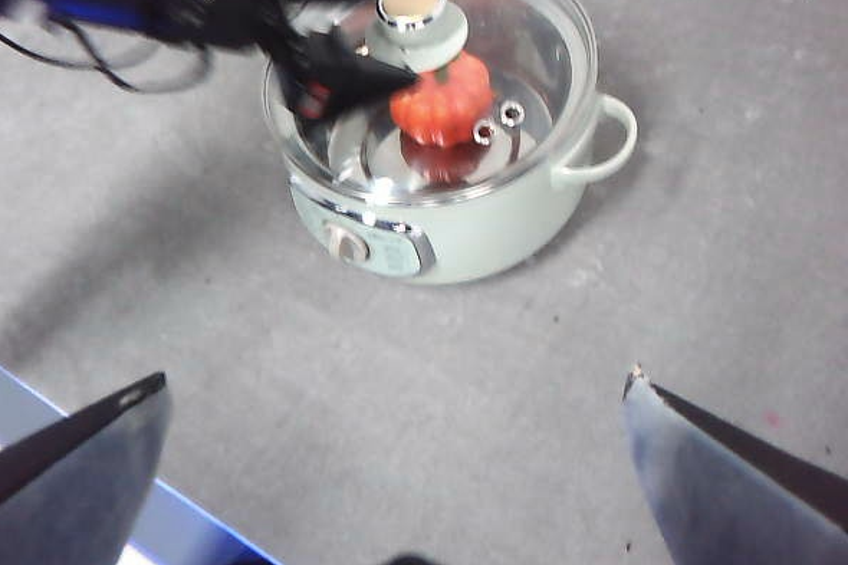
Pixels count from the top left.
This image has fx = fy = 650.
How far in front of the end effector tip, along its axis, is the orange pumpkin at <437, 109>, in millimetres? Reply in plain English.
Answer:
The approach depth from the fingertips to the orange pumpkin at <437, 109> is about 392 mm.
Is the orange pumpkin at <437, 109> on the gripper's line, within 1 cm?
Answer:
no
